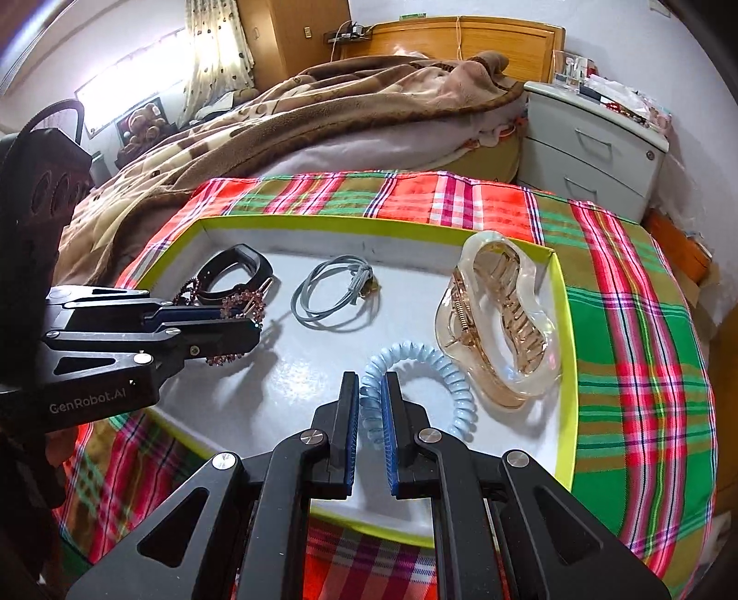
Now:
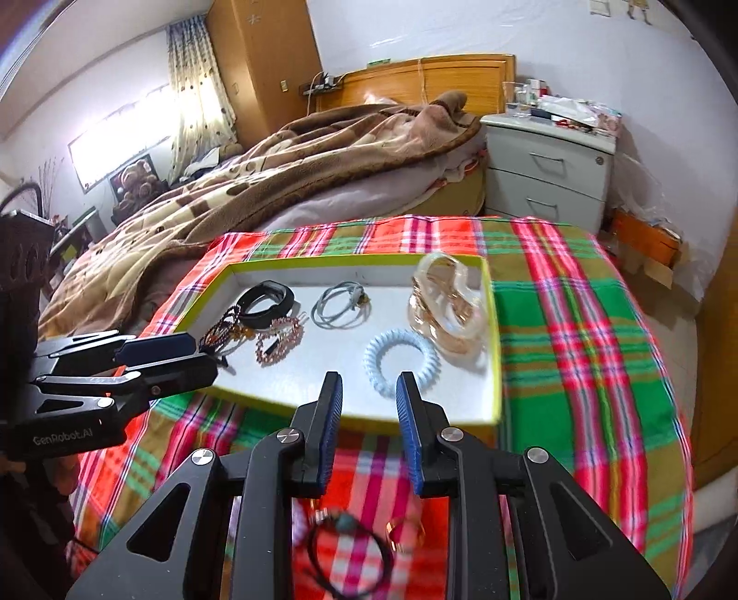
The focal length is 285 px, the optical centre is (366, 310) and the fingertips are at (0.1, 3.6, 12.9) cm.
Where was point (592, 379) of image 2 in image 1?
[656, 452]
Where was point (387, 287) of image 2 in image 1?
[405, 270]
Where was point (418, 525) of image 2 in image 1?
out of view
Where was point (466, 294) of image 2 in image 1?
[533, 311]
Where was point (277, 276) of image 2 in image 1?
[258, 238]
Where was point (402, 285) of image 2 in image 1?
[427, 270]
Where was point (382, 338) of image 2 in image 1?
[393, 354]
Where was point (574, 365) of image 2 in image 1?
[641, 430]
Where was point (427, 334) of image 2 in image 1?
[461, 362]
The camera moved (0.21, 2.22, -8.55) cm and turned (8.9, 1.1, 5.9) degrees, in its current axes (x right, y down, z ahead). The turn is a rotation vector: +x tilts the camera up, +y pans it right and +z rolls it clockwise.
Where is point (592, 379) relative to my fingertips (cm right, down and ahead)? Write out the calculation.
Match in image 1: (656, 452)
Lens distortion: too large to triangulate
Depth by eye ≈ 15.5 cm
Right of the camera ≈ 16.6 cm
Down from the camera ≈ 5.1 cm
Offset = (right, down, depth) − fingertips = (16.6, 5.1, 15.5) − (0.1, 3.6, 12.9) = (16.5, 1.5, 2.6) cm
Between the fingers? no
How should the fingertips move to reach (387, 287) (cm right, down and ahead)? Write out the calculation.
Match in image 1: (405, 270)
Lens distortion: small
Without the rotation = (405, 270) rotated by (-8.9, -1.1, -5.9) degrees = (397, 311)
Shift in y = 311 − 287 = 24 px
Pixels from centre = 311 − 310 = 1 px
Depth = (focal length × move down − pixels from centre × move ahead) ÷ shift = (285 × 2.22 − 1 × (-8.55)) ÷ 24 = (632.7 − (-8.55)) ÷ 24 = 641.25 ÷ 24 = 26.7 cm
Right of the camera = (x − centre x) × depth ÷ focal length = (387 − 366) × 26.7 ÷ 285 = 2.0 cm
Down from the camera = (y − centre y) × depth ÷ focal length = (287 − 310) × 26.7 ÷ 285 = -2.2 cm
Offset = (right, down, depth) − fingertips = (2.0, -2.2, 26.7) − (0.1, 3.6, 12.9) = (1.9, -5.8, 13.8) cm
Between the fingers? no
